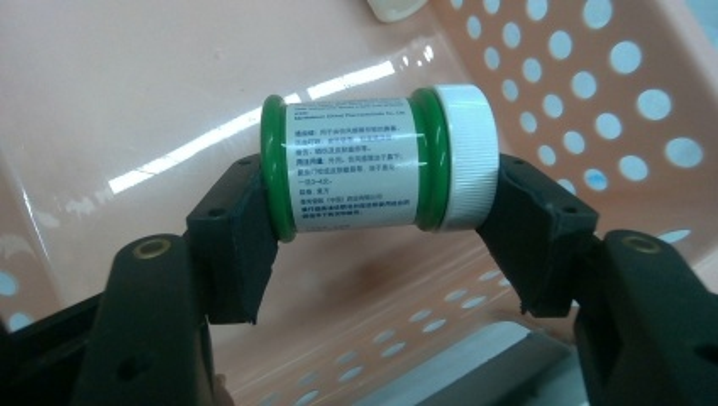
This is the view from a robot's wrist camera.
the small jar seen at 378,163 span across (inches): 1.2
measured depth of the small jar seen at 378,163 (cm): 8.3
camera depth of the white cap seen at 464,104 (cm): 8.7
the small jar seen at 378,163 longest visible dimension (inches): 2.1
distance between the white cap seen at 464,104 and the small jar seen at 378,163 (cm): 2.6
